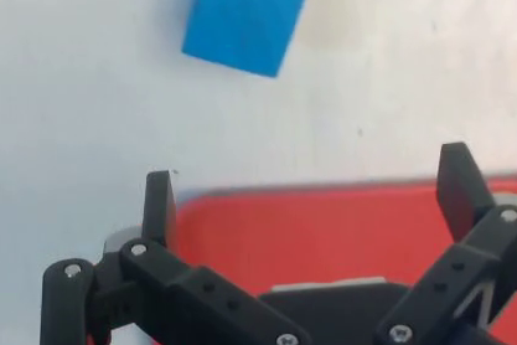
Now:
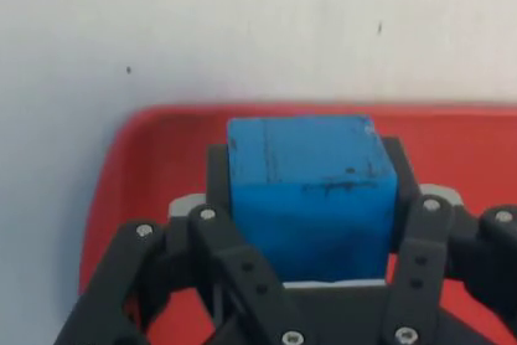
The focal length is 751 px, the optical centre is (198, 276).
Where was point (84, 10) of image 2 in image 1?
[141, 137]
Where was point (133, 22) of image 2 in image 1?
[176, 142]
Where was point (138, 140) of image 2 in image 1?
[186, 222]
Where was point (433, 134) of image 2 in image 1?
[412, 203]
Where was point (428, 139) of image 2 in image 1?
[408, 207]
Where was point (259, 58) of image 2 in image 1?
[272, 159]
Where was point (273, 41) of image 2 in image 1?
[281, 147]
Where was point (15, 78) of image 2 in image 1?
[94, 184]
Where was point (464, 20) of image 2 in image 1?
[426, 123]
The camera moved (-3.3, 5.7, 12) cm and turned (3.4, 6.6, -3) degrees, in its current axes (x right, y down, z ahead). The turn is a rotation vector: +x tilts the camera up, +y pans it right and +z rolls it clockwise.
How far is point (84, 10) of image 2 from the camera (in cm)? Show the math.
Match in image 1: (141, 137)
Lens distortion: small
With the camera's turn undone = (141, 137) rotated by (-3.4, -6.6, 3) degrees = (60, 176)
Parallax in y = 176 - 10 = 166 px
Pixels from centre = 176 - 276 = -100 px
Depth = (focal length * move down - pixels from centre * move ahead) / parallax = (751 * 5.7 - (-100) * 12) / 166 = (4280.7 - (-1200)) / 166 = 5480.7 / 166 = 33.0 cm
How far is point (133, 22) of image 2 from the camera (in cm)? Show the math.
Match in image 1: (176, 142)
Lens distortion: small
With the camera's turn undone = (176, 142) rotated by (-3.4, -6.6, 3) degrees = (95, 183)
Parallax in y = 183 - 22 = 161 px
Pixels from centre = 183 - 276 = -93 px
Depth = (focal length * move down - pixels from centre * move ahead) / parallax = (751 * 5.7 - (-93) * 12) / 161 = (4280.7 - (-1116)) / 161 = 5396.7 / 161 = 33.5 cm
